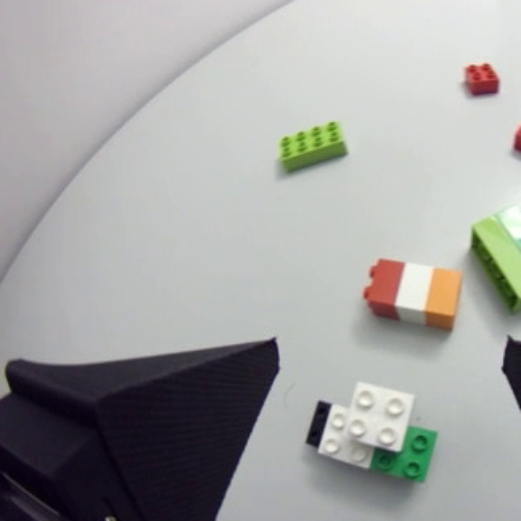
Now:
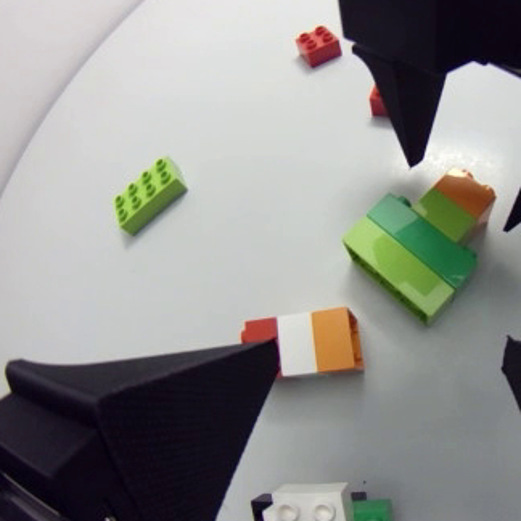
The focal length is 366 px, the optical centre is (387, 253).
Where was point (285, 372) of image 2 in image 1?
[399, 303]
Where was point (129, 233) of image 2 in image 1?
[286, 169]
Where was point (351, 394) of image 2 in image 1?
[434, 344]
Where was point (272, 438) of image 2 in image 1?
[357, 359]
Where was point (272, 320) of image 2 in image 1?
[401, 264]
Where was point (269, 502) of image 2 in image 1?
[336, 405]
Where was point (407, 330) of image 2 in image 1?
[494, 311]
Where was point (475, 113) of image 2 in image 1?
out of view
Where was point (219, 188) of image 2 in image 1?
[377, 161]
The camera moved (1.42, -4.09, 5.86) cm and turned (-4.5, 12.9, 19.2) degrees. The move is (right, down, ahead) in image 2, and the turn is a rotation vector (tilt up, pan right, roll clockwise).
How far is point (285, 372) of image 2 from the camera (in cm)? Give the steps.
Match in image 1: (399, 303)
Lens distortion: too large to triangulate
Depth ~ 17.1 cm
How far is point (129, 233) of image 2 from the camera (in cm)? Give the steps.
Match in image 1: (286, 169)
Lens distortion: too large to triangulate
Depth ~ 24.9 cm
